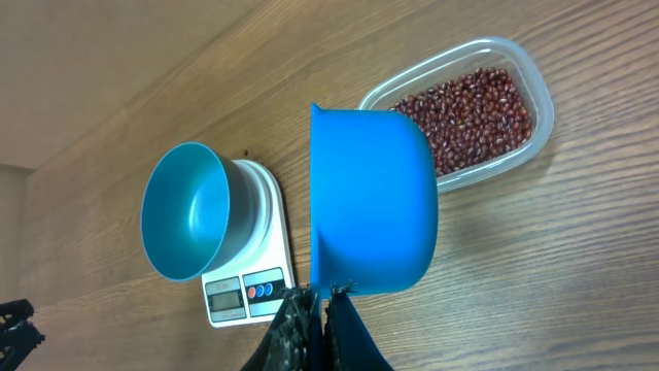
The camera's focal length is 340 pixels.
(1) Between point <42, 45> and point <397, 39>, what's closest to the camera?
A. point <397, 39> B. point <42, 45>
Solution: A
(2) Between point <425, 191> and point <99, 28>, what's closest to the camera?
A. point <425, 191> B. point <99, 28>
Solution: A
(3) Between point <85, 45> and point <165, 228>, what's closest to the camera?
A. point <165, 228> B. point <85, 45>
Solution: A
